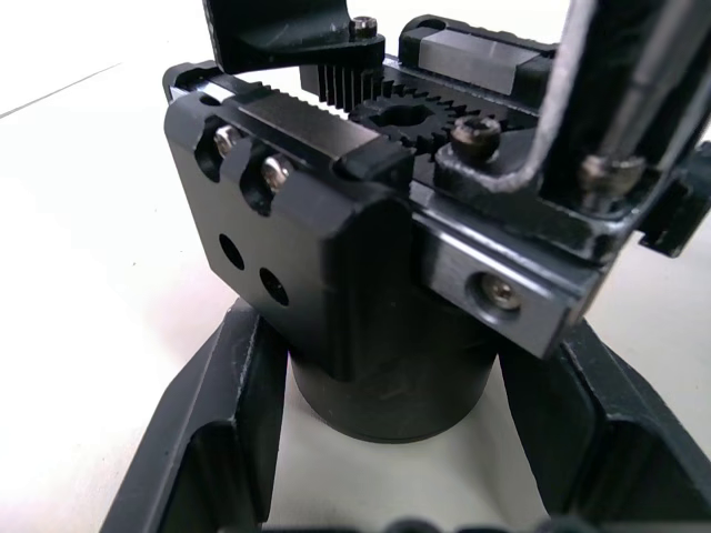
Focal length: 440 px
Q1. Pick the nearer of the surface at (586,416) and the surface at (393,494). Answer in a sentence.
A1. From the camera's viewpoint, the closer of the surface at (586,416) and the surface at (393,494) is the surface at (586,416).

